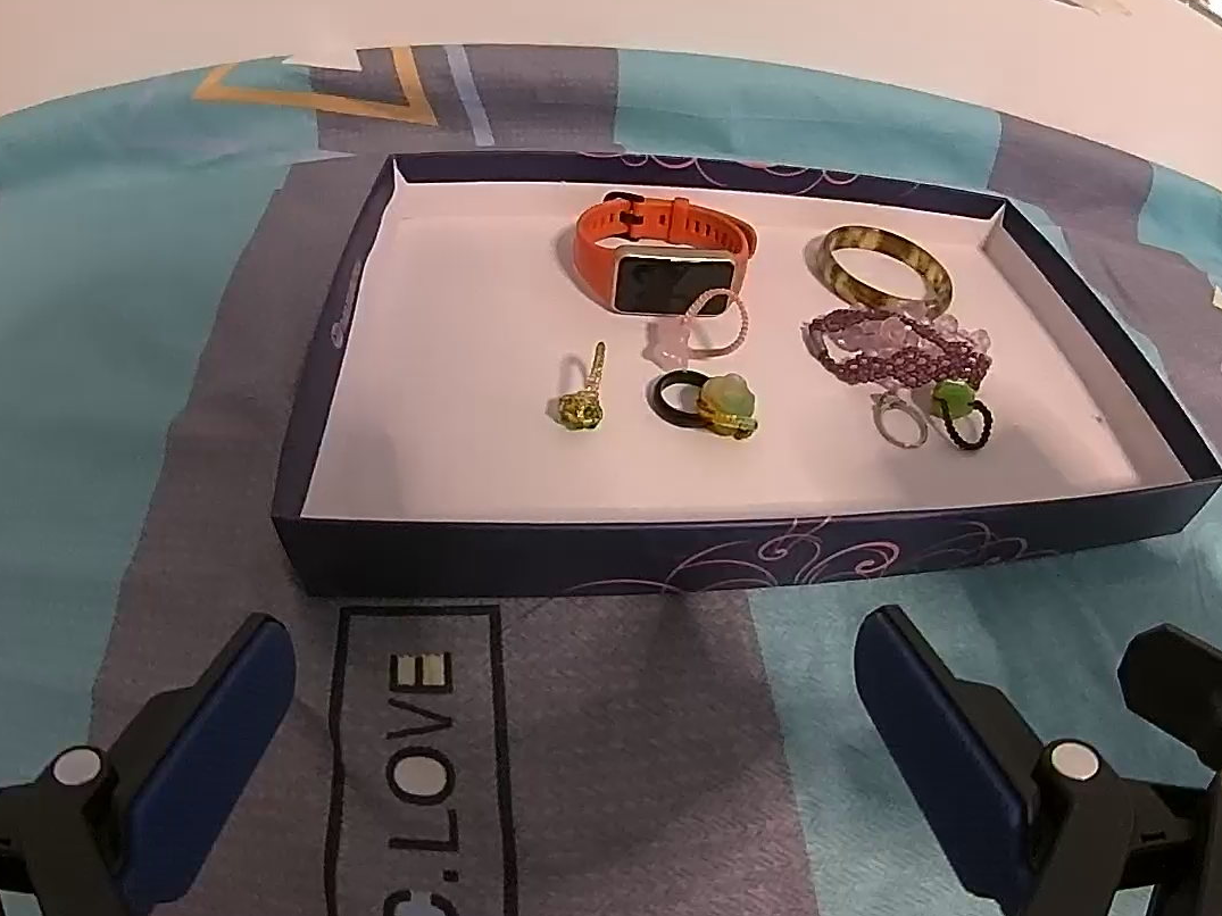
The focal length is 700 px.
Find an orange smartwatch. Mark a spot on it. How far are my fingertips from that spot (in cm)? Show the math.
Where the fingertips would meet: at (571, 602), depth ≈ 13.1 cm
Orange smartwatch: at (664, 254), depth ≈ 23.2 cm
Forward = object depth - fingertip depth = 23.2 - 13.1 = 10.1 cm
Right of the fingertips ≈ 3.1 cm
Down from the fingertips ≈ -9.1 cm
Distance = √(forward² + right² + down²) = √(10.1² + 3.1² + (-9.1)²) = 13.9 cm
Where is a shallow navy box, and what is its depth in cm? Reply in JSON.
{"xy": [747, 543], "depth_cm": 15.4}
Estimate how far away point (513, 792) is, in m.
0.13
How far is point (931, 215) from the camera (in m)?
0.30
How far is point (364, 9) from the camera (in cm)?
32.7
